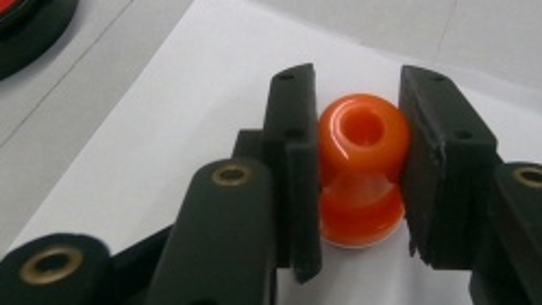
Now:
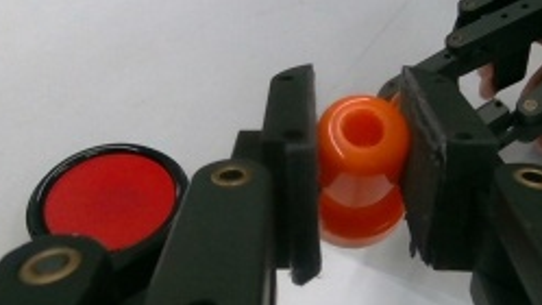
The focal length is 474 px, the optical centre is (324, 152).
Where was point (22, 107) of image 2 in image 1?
out of view
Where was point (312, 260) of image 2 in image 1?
on the gripper
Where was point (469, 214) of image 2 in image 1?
on the gripper
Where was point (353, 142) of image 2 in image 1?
moved
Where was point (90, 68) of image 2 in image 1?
out of view
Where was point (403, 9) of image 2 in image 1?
out of view
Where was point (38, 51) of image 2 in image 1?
out of view
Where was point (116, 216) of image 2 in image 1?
out of view
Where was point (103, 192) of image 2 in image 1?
out of view
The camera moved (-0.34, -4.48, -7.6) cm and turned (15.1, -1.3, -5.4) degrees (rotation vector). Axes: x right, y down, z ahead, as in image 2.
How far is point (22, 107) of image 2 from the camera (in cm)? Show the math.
In image 1: out of view, so can't triangulate
Estimated depth ≈ 25.8 cm
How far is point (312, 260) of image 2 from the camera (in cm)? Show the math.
In image 1: it moves with the camera, so can't triangulate
Estimated depth ≈ 8.4 cm
